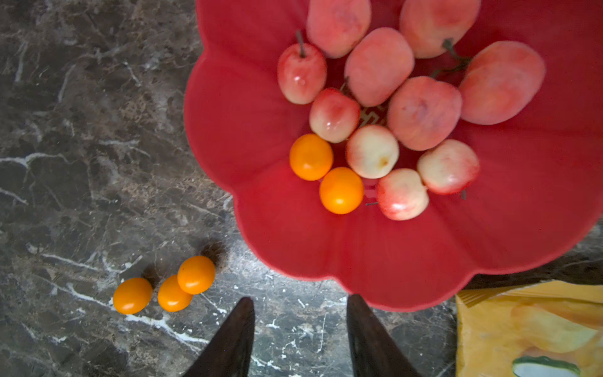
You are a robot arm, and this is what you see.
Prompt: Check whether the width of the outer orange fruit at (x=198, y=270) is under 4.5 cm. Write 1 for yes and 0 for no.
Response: 1

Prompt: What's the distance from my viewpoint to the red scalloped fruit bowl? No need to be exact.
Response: about 13 cm

